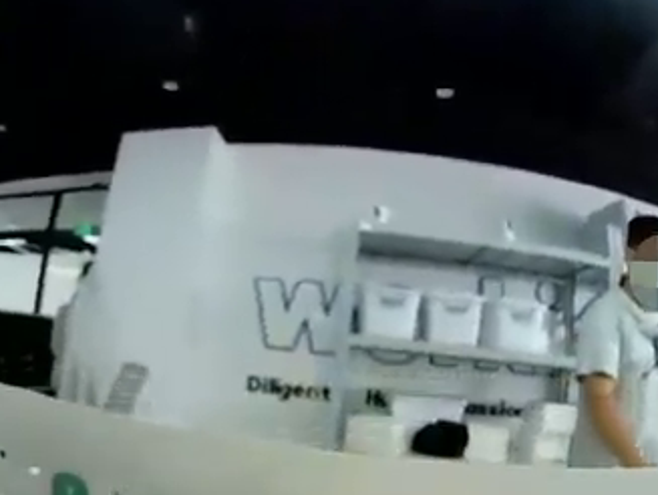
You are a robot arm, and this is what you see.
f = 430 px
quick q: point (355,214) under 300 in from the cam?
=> Yes
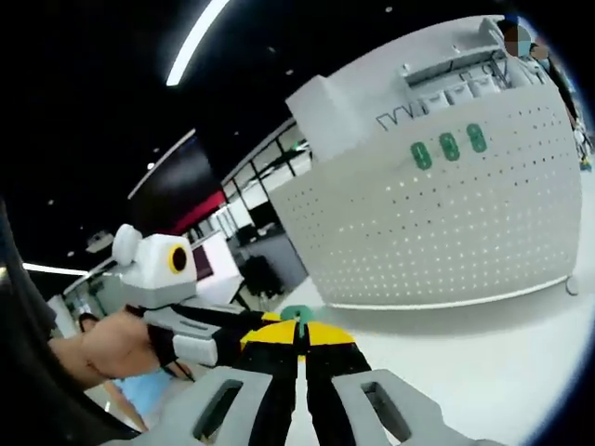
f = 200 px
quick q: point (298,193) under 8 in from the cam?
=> No
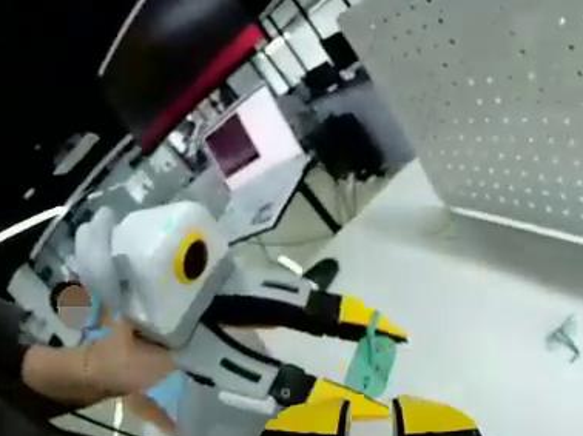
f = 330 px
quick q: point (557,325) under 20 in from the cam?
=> Yes
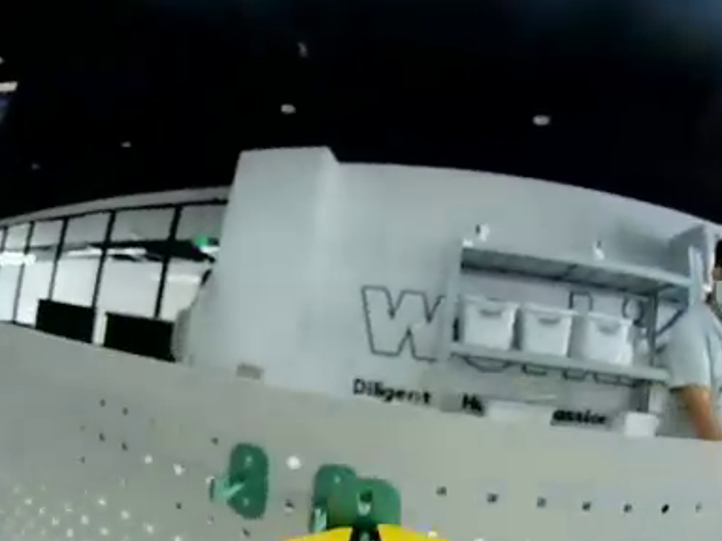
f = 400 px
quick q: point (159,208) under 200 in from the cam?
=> Yes
